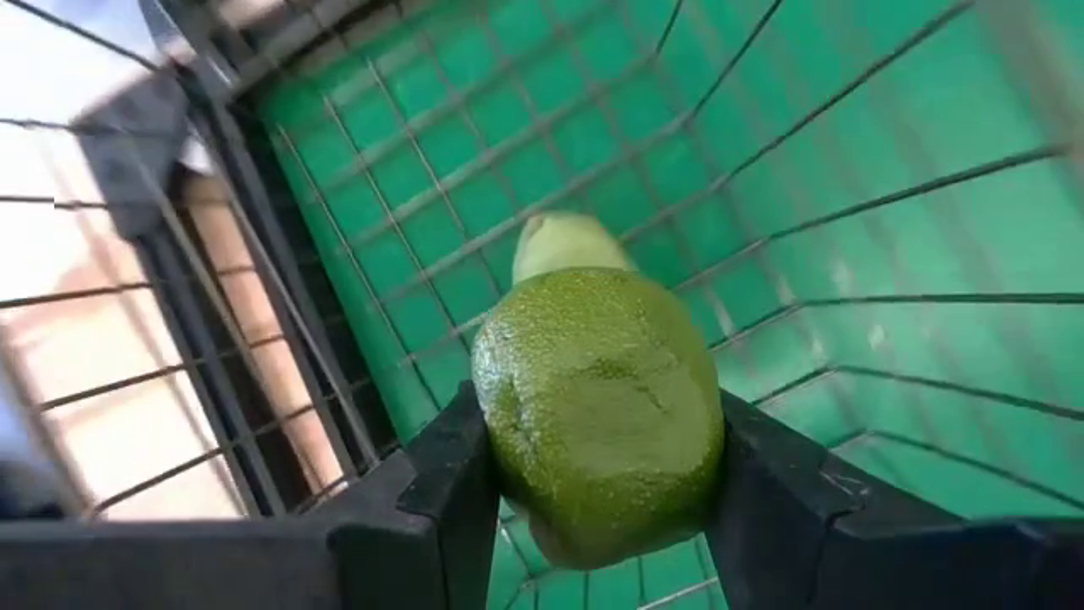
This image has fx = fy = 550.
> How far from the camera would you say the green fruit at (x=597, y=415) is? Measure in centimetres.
8.0
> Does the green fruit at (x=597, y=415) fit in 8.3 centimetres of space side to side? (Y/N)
Y
